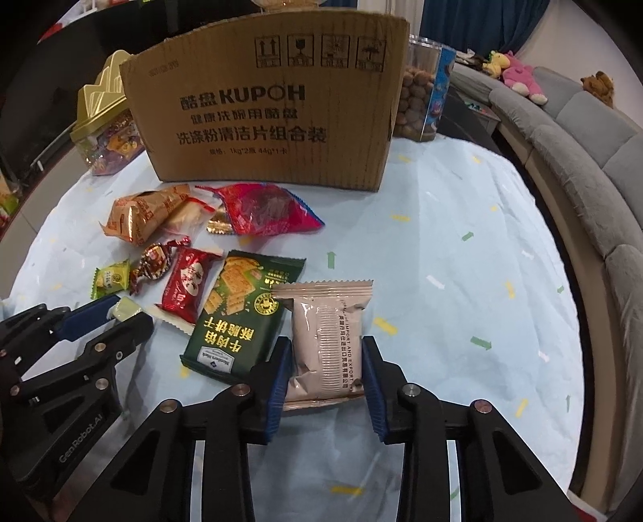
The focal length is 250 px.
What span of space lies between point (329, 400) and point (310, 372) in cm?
1.7

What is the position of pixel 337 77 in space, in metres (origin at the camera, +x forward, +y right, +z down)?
(0.119, 0.008, -0.125)

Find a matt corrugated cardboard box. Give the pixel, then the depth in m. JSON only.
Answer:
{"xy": [273, 112], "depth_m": 0.147}

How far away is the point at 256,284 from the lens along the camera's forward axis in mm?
143

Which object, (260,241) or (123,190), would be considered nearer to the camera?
(260,241)

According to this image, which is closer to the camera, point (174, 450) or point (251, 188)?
point (174, 450)

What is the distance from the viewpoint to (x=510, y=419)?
0.102m

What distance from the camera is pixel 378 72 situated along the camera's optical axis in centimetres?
11.2

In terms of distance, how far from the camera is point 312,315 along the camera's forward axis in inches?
4.15

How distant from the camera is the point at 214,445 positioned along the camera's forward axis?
4.8cm

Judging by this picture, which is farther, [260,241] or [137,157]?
[137,157]

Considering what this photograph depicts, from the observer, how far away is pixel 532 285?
0.510 feet

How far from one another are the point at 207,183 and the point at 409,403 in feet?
0.784

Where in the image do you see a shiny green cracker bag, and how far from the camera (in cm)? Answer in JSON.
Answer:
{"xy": [237, 317], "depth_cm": 13.0}

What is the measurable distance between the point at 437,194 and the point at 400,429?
0.210m

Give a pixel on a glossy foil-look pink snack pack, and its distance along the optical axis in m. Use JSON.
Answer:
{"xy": [325, 341], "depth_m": 0.101}

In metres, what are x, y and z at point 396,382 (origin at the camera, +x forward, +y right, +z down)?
(0.079, 0.025, 0.037)

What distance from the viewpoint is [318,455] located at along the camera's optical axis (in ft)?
0.329

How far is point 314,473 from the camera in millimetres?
95

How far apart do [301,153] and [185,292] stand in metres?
0.132
